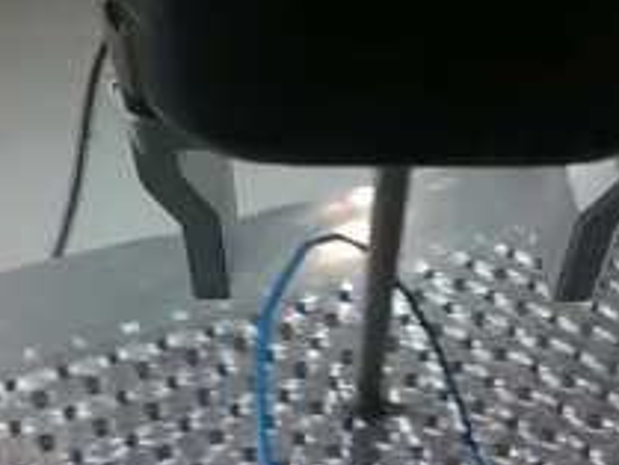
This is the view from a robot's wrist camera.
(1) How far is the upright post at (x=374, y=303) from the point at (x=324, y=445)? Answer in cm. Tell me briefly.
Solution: About 6.9 cm apart.
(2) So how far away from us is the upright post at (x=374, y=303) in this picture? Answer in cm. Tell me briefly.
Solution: Close to 30.3 cm.
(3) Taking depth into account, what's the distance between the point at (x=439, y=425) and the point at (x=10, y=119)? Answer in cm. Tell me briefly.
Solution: About 133.0 cm apart.
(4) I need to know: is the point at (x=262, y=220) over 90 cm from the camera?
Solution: nope
